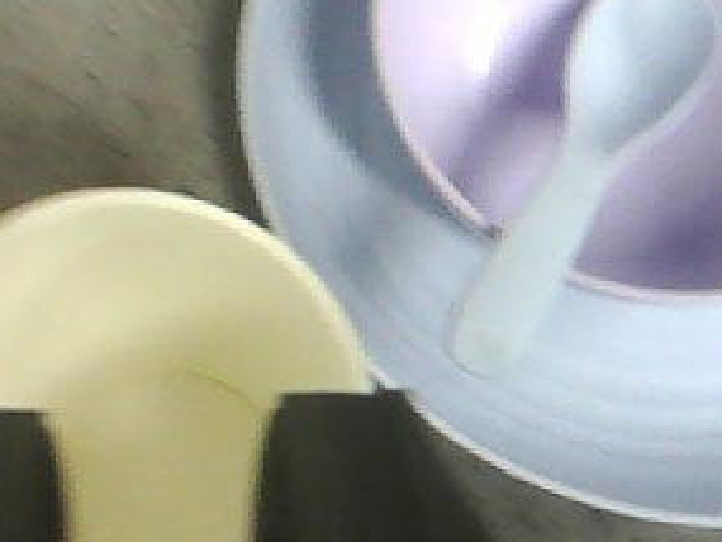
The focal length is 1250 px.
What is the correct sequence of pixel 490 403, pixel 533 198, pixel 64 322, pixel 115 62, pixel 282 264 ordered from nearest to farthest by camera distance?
pixel 282 264 < pixel 64 322 < pixel 533 198 < pixel 490 403 < pixel 115 62

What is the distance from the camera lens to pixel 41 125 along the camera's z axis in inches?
14.11

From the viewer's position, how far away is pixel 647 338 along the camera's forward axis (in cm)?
34.8

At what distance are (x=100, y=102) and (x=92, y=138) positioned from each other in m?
0.011

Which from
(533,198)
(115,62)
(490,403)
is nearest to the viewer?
(533,198)

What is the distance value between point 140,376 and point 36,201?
0.081 m

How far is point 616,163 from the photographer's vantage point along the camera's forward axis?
1.017 feet

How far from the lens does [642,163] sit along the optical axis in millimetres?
358

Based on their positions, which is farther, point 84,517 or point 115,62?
point 115,62

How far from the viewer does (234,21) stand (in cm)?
36.8

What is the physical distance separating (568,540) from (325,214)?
103 mm

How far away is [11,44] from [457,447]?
174mm

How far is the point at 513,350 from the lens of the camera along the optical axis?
0.915 ft

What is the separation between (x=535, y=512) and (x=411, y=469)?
9.54 inches

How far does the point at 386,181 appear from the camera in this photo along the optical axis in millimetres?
347

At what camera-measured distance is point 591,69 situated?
1.144ft

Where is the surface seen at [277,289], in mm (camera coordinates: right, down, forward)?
(-16, 4, 237)

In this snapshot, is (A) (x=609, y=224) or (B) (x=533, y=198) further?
(A) (x=609, y=224)

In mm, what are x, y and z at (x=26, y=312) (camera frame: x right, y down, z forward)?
(-69, 9, 255)

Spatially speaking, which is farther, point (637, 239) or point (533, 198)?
point (637, 239)

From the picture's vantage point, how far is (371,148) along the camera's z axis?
0.347 m

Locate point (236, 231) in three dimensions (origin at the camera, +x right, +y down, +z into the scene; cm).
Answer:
(-2.3, -0.7, 23.3)
